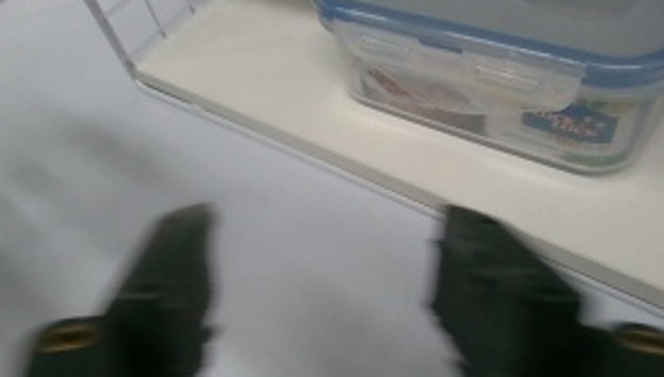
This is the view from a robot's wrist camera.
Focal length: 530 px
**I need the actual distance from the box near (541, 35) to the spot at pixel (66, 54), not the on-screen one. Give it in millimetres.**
roughly 299 mm

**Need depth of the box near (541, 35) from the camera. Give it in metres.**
That's 0.160 m.

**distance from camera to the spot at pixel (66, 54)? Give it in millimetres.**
Around 339 mm.

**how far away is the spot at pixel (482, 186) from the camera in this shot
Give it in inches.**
7.6 in.

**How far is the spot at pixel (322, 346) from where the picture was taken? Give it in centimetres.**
I'd say 17.8 cm.

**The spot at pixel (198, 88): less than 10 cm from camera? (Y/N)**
N

